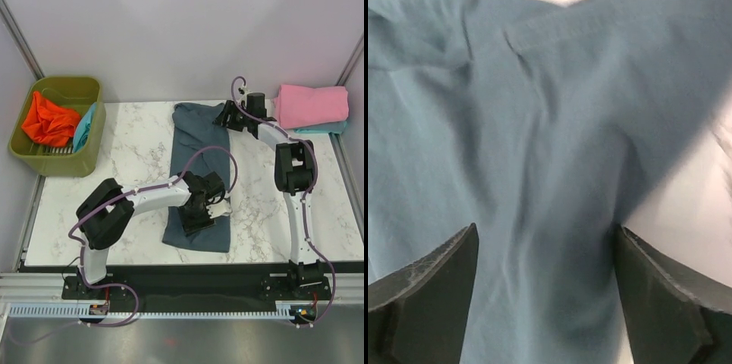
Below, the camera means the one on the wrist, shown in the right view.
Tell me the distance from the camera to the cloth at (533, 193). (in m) 0.170
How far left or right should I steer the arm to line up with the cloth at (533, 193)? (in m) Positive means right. -0.006
